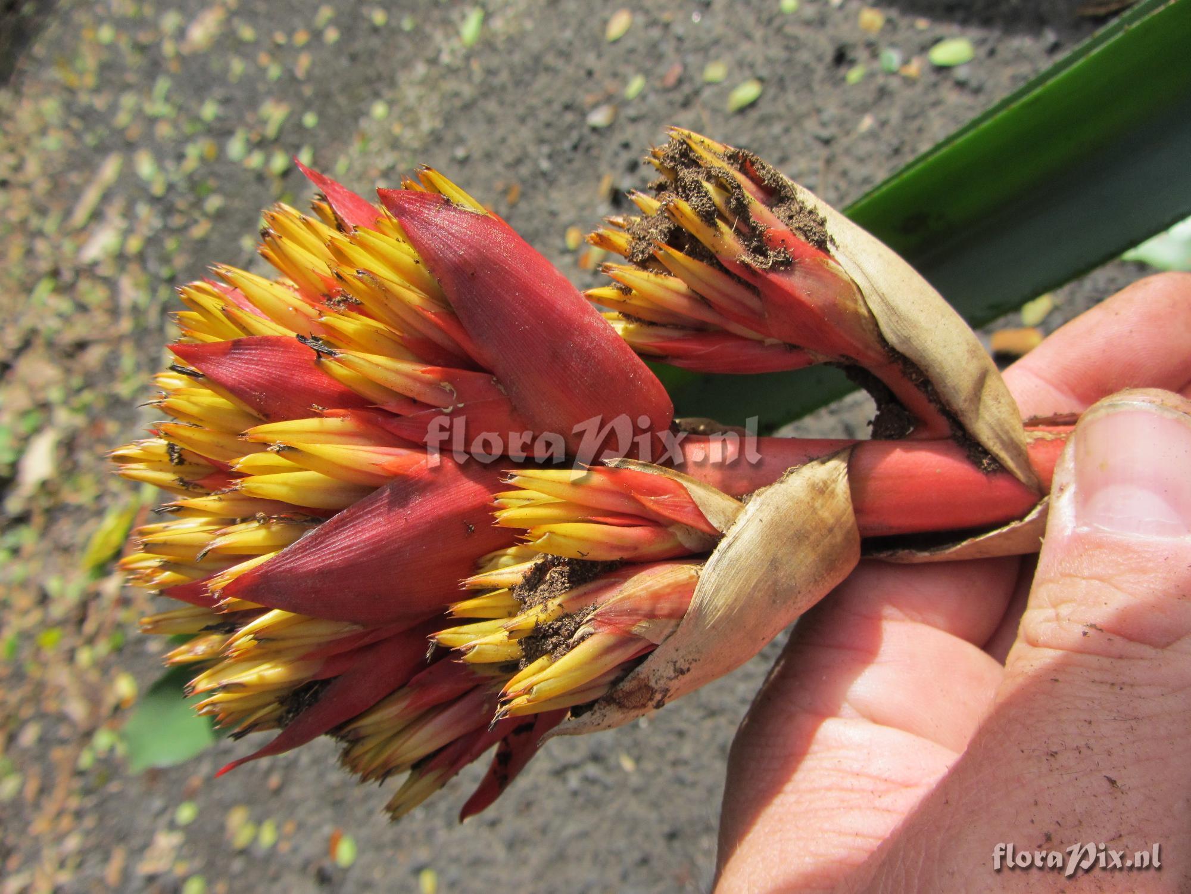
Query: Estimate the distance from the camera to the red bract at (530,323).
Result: 14.0 cm
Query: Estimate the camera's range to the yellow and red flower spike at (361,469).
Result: 13.7 cm
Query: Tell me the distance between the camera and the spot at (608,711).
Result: 14.9 cm
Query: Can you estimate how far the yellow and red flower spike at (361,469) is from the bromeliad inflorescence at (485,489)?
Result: 1.9 cm
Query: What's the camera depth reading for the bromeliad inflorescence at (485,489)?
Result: 14.3 cm
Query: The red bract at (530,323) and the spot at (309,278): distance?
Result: 4.1 cm
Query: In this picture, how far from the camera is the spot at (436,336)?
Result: 14.2 cm
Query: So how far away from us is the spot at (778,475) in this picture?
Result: 16.3 cm
